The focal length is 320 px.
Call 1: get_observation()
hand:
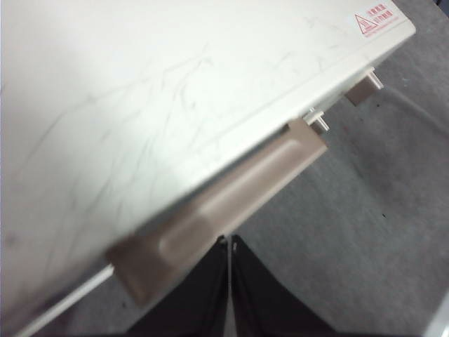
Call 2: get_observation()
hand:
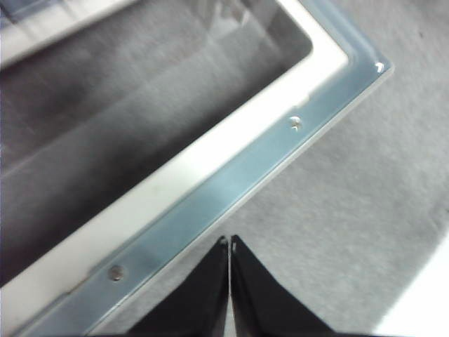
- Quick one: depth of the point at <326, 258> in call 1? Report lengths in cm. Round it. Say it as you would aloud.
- thirty-nine centimetres
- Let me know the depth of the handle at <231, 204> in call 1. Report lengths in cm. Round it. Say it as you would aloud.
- sixteen centimetres
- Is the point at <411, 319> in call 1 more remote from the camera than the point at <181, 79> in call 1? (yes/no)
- yes
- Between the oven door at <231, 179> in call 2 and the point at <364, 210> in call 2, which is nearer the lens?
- the oven door at <231, 179> in call 2
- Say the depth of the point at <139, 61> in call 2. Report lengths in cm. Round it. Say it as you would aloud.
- twenty-two centimetres
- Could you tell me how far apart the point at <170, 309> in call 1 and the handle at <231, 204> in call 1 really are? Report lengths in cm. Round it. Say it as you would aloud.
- nine centimetres
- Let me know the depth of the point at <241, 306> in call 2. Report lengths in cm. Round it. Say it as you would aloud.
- nine centimetres
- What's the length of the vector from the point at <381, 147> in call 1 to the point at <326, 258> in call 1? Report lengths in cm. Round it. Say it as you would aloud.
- twenty-one centimetres
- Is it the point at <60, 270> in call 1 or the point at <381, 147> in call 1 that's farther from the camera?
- the point at <381, 147> in call 1
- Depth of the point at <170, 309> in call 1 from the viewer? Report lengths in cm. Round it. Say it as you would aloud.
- seven centimetres
